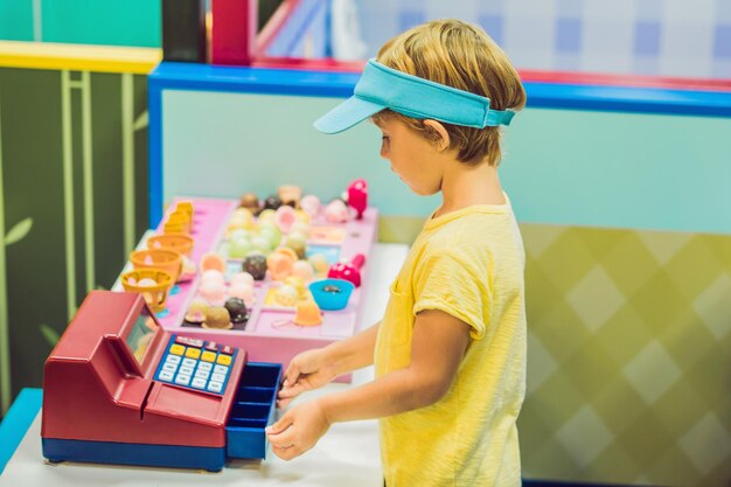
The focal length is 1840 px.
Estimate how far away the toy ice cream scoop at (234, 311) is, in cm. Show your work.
Edges: (235, 297), (235, 323)
Actual size: about 3.6 cm
Size in pixels = 323 - 297 = 26 px
Distance = focal length * actual size / size in pixels = 1840 * 3.6 / 26 = 254.8 cm
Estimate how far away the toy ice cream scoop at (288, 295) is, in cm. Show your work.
Edges: (274, 295), (299, 295)
Actual size: about 3.5 cm
Size in pixels = 299 - 274 = 25 px
Distance = focal length * actual size / size in pixels = 1840 * 3.5 / 25 = 257.6 cm
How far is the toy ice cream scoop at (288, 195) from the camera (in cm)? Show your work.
Edges: (276, 193), (302, 193)
Actual size: about 4.2 cm
Size in pixels = 302 - 276 = 26 px
Distance = focal length * actual size / size in pixels = 1840 * 4.2 / 26 = 297.2 cm
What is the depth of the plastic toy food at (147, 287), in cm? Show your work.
Edges: (121, 282), (173, 282)
Actual size: about 7.2 cm
Size in pixels = 173 - 121 = 52 px
Distance = focal length * actual size / size in pixels = 1840 * 7.2 / 52 = 254.8 cm
